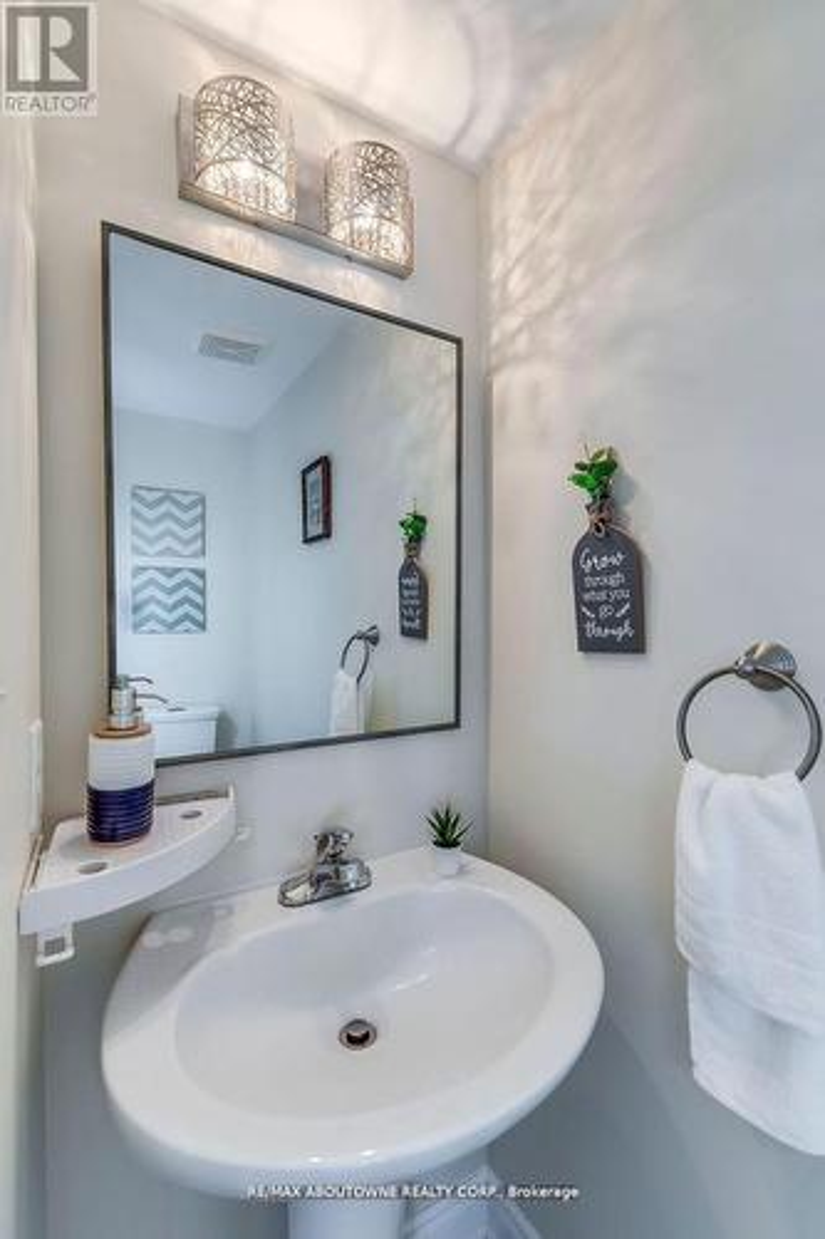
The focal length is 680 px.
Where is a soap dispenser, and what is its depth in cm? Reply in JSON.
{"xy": [120, 771], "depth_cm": 74.7}
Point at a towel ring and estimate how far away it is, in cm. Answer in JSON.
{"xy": [769, 680], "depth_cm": 73.4}
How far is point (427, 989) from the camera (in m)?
0.918
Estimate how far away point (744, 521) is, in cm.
76.9
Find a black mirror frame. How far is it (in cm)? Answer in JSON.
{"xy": [107, 484], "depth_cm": 82.5}
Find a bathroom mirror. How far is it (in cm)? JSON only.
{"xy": [273, 509], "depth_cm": 95.8}
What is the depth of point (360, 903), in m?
0.914
